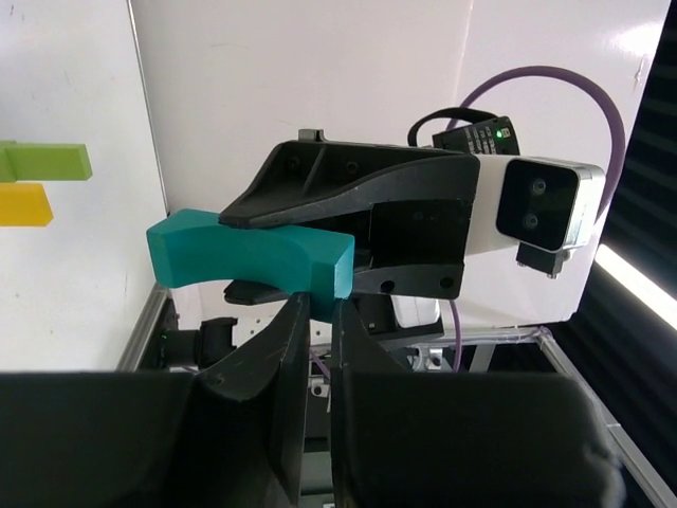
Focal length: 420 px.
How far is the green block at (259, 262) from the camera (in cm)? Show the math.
Actual span ≈ 7.6 cm
Opposite edges: (148, 242), (351, 280)
Apparent span = √((351 - 148)² + (280 - 242)²) = 207 px
Depth = focal length · actual span / apparent span = 420 · 7.6 / 207 = 15.4 cm
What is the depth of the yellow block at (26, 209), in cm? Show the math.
Actual span ≈ 2.7 cm
Opposite edges: (26, 183), (26, 225)
Apparent span = 225 - 183 = 42 px
Depth = focal length · actual span / apparent span = 420 · 2.7 / 42 = 27.0 cm
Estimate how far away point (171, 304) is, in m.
0.75
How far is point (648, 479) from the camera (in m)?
0.77
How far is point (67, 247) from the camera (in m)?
0.42
